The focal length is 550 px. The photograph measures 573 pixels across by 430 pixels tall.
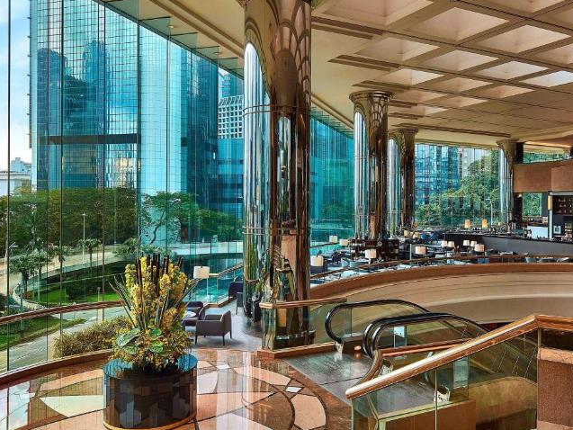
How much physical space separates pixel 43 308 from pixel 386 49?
7.83 meters

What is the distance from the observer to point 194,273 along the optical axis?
10311 millimetres

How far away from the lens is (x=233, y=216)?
13435mm

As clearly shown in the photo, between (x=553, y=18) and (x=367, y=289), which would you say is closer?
(x=553, y=18)

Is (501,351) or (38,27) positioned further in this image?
(38,27)

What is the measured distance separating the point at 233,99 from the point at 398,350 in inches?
382

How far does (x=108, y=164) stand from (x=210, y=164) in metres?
3.52

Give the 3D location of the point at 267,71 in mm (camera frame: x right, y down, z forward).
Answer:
(-245, -1999, 7807)

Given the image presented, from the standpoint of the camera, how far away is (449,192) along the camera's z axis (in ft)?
98.8

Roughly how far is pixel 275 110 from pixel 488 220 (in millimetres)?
26124

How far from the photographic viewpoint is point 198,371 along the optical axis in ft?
24.1

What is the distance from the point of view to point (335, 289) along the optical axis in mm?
10928

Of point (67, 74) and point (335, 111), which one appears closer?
point (67, 74)

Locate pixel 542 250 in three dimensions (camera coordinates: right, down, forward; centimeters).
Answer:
(909, 126, 1875)

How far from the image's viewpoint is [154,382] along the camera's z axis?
535 centimetres

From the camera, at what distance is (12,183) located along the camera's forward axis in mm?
7508

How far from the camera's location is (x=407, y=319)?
7313mm

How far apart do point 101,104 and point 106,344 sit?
3721 millimetres

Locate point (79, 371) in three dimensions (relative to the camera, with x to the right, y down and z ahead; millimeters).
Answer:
(-2633, 2011, 7436)

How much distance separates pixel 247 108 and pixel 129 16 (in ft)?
10.7

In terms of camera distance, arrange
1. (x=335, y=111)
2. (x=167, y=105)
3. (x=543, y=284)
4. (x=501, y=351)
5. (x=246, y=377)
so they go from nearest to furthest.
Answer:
1. (x=501, y=351)
2. (x=246, y=377)
3. (x=167, y=105)
4. (x=543, y=284)
5. (x=335, y=111)

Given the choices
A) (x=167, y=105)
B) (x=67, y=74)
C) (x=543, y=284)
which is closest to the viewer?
(x=67, y=74)

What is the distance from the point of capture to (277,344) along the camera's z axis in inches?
307
